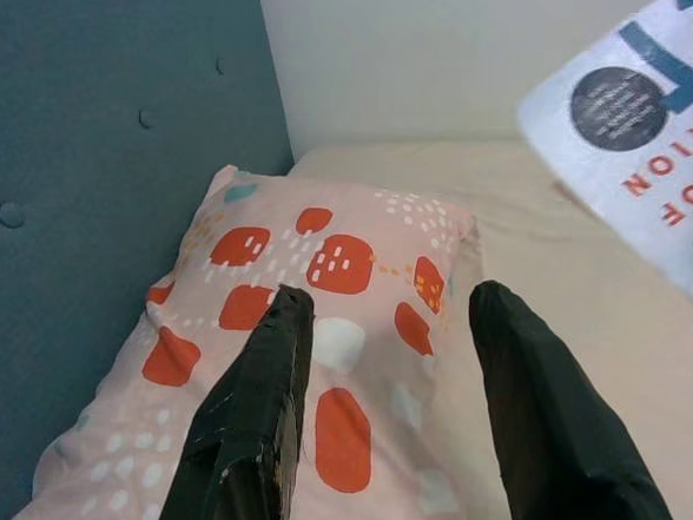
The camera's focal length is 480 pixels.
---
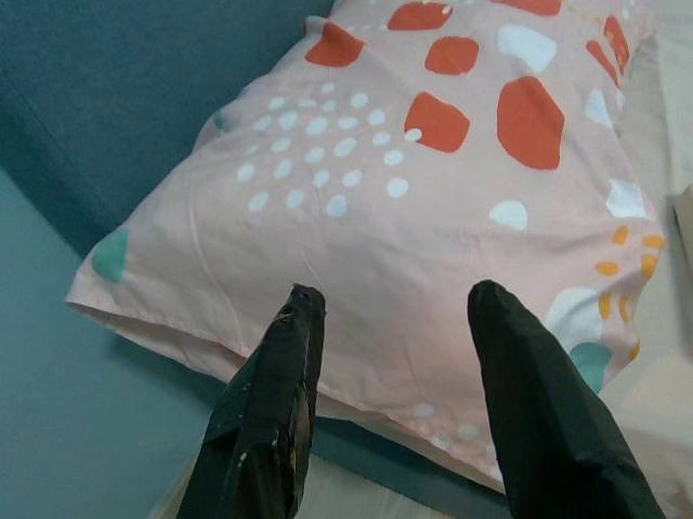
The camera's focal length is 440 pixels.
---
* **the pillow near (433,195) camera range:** 25.9 cm.
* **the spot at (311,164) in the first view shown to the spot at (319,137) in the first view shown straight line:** 9.2 cm.
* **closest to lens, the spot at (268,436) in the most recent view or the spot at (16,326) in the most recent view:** The spot at (268,436) in the most recent view.
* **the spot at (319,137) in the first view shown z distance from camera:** 102.5 cm.
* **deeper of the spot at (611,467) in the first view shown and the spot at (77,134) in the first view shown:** The spot at (77,134) in the first view shown.
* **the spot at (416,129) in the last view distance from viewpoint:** 28.3 cm.
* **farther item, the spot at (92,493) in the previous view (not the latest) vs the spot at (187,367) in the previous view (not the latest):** The spot at (187,367) in the previous view (not the latest).
